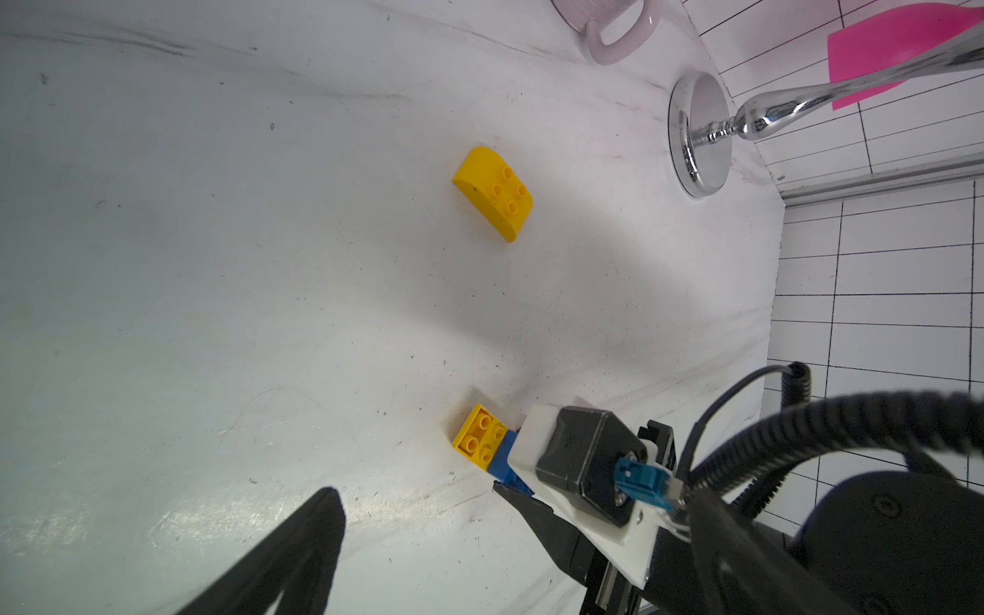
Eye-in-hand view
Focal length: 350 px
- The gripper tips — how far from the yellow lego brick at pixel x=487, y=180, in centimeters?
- 20.4 centimeters in a straight line.
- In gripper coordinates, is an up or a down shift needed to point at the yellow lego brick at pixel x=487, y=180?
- It's up in the gripper's frame.
